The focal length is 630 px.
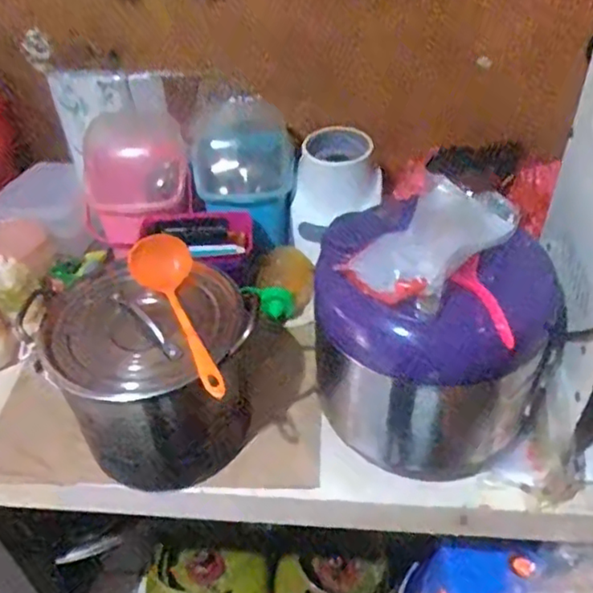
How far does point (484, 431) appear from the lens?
2.371 feet

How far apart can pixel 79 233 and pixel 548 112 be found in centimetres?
81.0

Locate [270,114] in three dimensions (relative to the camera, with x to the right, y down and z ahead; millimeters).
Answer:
(-43, -298, 1039)

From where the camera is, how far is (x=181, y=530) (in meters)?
1.247

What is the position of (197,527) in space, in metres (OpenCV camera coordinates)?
(-0.197, 0.458, 1.256)

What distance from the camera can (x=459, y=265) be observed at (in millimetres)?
633

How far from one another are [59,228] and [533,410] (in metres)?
0.810

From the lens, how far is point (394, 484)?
2.620 feet

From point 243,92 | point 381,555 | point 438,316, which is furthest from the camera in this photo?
point 381,555

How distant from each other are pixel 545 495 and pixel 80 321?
58.8 cm

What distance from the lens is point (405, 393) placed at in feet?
2.368

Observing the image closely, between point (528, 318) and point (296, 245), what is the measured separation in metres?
0.456

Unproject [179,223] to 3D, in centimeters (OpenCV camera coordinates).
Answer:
(-18.3, -11.4, 99.4)

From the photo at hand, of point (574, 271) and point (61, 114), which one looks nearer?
point (574, 271)

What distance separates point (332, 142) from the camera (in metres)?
1.014

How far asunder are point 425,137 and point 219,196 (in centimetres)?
36.9

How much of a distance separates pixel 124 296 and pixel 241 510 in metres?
0.303

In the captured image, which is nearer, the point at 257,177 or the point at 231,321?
the point at 231,321

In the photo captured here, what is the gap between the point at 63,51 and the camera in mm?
1036

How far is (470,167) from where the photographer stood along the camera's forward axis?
3.488 feet

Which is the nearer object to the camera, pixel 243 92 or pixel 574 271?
pixel 574 271

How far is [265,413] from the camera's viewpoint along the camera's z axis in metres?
0.901

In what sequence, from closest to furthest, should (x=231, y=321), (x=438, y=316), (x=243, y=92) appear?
(x=438, y=316), (x=231, y=321), (x=243, y=92)
